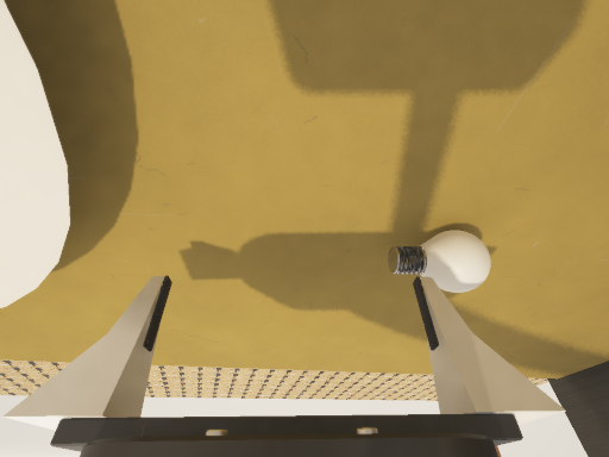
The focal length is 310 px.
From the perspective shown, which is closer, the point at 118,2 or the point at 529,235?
the point at 118,2

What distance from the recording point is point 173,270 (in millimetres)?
152

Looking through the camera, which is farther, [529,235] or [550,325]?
[550,325]

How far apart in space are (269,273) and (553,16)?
0.14 metres

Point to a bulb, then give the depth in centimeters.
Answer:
(445, 261), 12.2 centimeters

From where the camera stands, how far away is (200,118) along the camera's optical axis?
3.65 inches

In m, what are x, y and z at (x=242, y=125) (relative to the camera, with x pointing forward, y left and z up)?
(0.095, 0.019, 0.032)

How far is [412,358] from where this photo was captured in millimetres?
267

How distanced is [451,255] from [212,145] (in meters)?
0.10

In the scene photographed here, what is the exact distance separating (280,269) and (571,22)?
0.434ft

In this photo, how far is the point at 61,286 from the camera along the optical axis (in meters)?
0.16

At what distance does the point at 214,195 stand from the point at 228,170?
0.045 feet

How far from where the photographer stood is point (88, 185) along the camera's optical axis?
0.360 ft

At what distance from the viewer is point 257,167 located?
0.11 meters

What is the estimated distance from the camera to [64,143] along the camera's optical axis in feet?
0.32

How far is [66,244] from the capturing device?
0.13 metres

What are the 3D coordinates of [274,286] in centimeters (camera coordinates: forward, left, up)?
(16.7, 1.6, -3.1)

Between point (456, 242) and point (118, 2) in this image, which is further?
point (456, 242)
